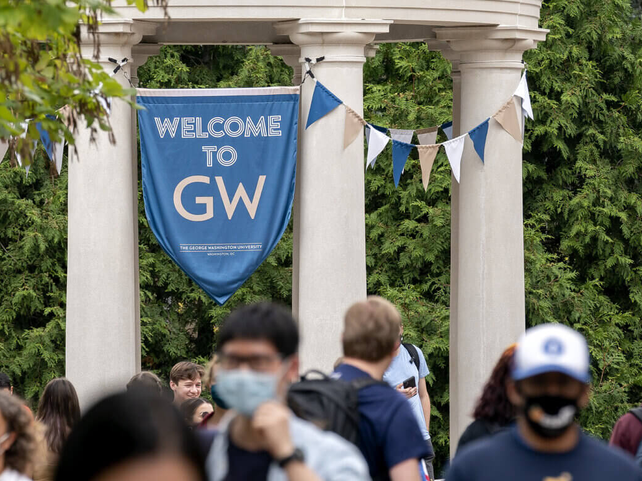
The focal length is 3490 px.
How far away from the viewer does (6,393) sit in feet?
43.3

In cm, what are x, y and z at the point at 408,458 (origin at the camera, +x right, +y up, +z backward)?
(31, -78, -1251)

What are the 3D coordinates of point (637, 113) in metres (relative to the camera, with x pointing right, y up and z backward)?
(5.30, 2.13, -58.72)

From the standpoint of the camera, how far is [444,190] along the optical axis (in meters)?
57.1

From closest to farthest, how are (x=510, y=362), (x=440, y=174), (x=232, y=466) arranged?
(x=232, y=466) → (x=510, y=362) → (x=440, y=174)

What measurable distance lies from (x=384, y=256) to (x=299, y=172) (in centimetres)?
2463

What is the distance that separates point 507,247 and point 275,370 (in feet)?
80.3

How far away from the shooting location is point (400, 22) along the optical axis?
32.2m

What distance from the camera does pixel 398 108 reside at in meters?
57.1

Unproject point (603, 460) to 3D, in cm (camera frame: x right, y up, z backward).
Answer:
(81, -63, -997)

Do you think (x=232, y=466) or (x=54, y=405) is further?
(x=54, y=405)

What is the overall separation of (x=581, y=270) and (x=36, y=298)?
30.0 feet

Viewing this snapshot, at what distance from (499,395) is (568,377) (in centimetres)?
559

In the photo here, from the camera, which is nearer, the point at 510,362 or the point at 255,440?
the point at 255,440

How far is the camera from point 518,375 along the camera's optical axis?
9.92 meters

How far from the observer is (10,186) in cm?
6026

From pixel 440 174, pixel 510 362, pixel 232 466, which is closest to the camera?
pixel 232 466

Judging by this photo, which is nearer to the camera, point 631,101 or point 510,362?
point 510,362

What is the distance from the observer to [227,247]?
31.6 m

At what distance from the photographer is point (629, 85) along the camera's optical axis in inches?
2311

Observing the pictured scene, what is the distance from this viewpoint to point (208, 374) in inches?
1060

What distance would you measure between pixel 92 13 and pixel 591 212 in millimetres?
39460

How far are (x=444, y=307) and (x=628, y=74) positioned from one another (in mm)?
6334
